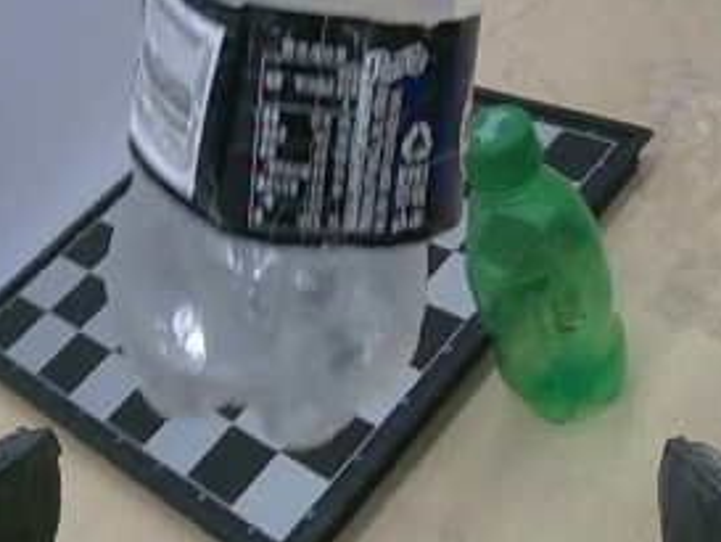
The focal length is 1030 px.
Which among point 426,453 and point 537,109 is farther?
point 537,109

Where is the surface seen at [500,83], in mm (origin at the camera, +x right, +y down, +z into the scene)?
(92, -123, 677)

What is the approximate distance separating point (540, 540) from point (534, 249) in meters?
0.130

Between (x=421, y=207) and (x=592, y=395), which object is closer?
(x=421, y=207)

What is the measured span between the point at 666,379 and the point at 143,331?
339 mm

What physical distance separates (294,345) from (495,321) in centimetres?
26.2

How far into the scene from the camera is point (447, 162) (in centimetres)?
18.4

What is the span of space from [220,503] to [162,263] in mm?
320

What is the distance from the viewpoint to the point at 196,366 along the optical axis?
0.188 metres

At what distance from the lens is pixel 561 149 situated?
58.0 centimetres

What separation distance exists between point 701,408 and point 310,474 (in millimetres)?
182

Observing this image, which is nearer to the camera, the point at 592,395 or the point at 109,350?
the point at 592,395

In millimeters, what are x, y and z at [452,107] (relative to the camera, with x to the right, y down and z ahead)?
(16, -28, 180)

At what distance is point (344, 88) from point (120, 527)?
40.8cm

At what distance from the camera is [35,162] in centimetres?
72.9

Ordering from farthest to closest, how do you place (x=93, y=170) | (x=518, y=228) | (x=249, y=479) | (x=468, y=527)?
(x=93, y=170), (x=249, y=479), (x=468, y=527), (x=518, y=228)

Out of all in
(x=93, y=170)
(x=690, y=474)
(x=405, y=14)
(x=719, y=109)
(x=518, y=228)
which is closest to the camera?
(x=690, y=474)

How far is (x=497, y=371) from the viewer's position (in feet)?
1.578

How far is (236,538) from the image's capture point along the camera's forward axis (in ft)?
1.545

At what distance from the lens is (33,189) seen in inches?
28.74

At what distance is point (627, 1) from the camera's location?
2.276 ft

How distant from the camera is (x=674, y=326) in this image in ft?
1.626

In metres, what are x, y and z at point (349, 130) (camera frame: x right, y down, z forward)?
(-0.002, -0.023, 0.172)
